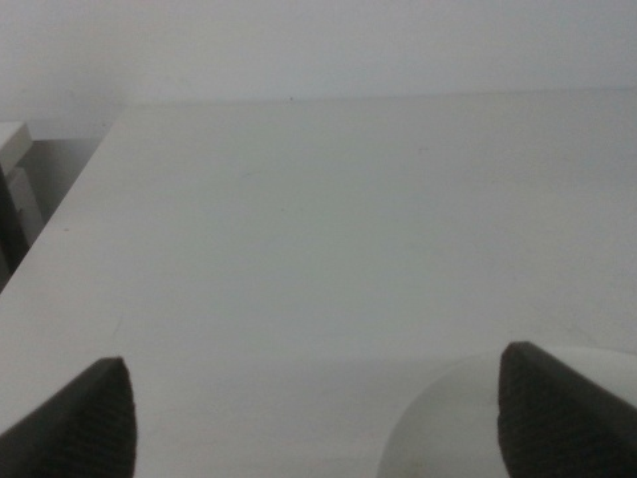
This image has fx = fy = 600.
Can you tell me whether the white bowl at (449,418) or pixel (106,235) is closer to the camera?

The white bowl at (449,418)

Between pixel (489,377) and pixel (588,238), how much farther out is the latter? Report lengths in centimetres.

11.0 cm

Report the depth value at pixel (489,260). Report lengths in centimetres.

37.5 cm

